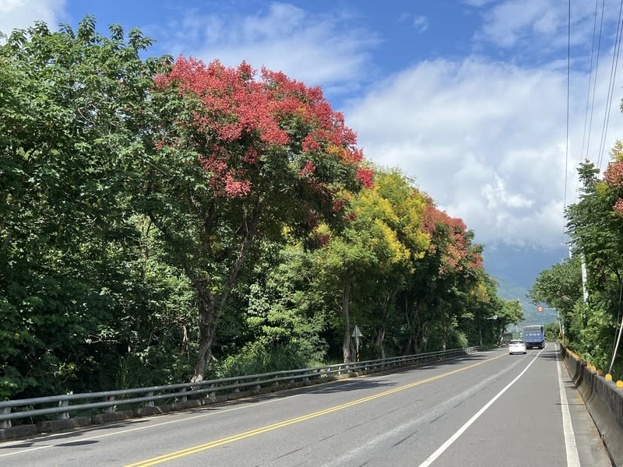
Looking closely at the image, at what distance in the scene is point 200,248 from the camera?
19.5 m

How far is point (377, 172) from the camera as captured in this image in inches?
1487

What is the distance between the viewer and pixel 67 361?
1927 centimetres

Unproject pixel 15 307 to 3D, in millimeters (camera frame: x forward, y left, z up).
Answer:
(13273, 6887, -1729)

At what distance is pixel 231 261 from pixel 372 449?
48.4ft

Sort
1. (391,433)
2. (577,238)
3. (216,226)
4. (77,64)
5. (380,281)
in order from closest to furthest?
(391,433)
(77,64)
(577,238)
(216,226)
(380,281)

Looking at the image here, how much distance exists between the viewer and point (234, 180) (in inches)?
695

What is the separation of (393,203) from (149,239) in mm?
16568

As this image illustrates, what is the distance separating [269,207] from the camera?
21.8 metres

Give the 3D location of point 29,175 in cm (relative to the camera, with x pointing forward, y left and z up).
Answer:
(1447, 715, 147)

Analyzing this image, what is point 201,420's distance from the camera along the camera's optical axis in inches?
553

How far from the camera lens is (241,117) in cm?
1733

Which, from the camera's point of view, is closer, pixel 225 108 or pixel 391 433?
pixel 391 433

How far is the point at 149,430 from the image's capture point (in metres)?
12.5

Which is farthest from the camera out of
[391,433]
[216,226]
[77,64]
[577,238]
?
[216,226]

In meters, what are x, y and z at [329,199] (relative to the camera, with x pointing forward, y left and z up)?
(20.88, -0.67, 1.24)

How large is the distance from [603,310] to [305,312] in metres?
18.2

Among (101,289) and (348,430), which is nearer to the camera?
(348,430)

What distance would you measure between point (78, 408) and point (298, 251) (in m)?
21.4

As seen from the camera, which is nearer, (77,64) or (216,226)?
(77,64)

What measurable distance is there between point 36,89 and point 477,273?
42633mm

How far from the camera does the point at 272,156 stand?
17.8 m

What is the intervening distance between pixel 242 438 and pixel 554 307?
162 feet
